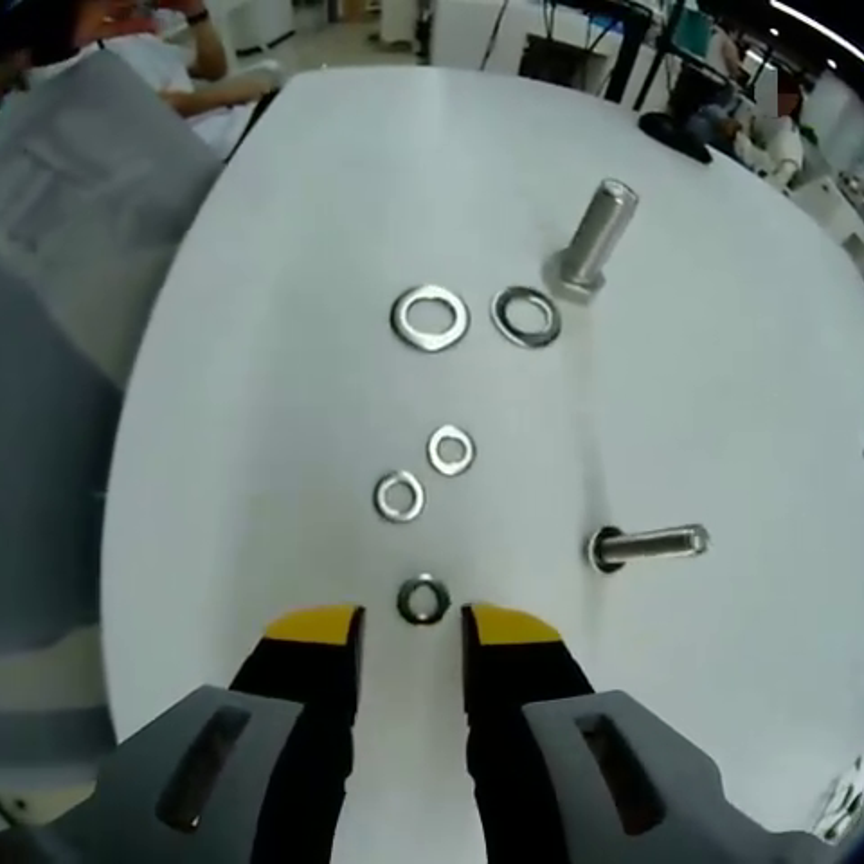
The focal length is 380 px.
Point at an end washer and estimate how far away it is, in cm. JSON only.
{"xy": [425, 602], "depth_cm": 12.8}
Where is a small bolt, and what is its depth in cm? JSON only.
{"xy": [648, 544], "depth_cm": 9.9}
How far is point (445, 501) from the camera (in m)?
0.140
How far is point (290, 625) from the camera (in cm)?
8.5
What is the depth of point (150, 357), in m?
0.160
